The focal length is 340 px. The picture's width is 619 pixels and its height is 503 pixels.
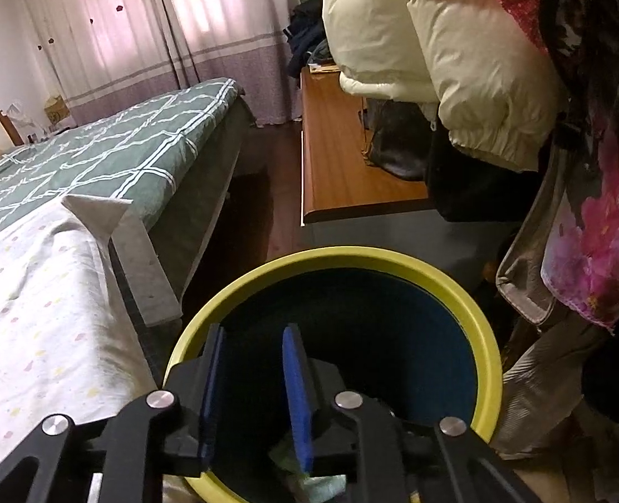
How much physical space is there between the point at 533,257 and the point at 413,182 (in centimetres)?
38.8

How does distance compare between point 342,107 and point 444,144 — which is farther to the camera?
point 342,107

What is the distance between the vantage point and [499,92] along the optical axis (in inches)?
7.18

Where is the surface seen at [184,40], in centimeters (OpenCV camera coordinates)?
(-95.7, -175.5, 229.4)

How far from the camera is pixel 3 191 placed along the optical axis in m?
1.252

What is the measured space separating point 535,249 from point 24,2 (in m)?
4.062

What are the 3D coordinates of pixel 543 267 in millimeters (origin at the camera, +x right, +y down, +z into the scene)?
(189, 12, 227)

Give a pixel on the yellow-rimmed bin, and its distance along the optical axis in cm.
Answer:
(451,288), 24.6 cm

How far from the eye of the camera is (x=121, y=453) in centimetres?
5.2

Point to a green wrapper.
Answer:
(315,486)

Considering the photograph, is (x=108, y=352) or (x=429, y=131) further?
(x=429, y=131)

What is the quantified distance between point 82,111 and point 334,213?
3199 mm

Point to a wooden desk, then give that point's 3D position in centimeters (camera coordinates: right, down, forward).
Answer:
[340, 165], at (6.9, -18.1, 71.1)

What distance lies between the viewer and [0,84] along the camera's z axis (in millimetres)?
1828

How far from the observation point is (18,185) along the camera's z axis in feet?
4.095

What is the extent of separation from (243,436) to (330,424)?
257 millimetres

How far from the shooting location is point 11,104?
1958 millimetres

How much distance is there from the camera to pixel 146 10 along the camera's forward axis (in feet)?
6.848

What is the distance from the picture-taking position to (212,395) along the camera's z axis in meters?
0.081

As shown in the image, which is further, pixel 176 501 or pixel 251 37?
pixel 251 37
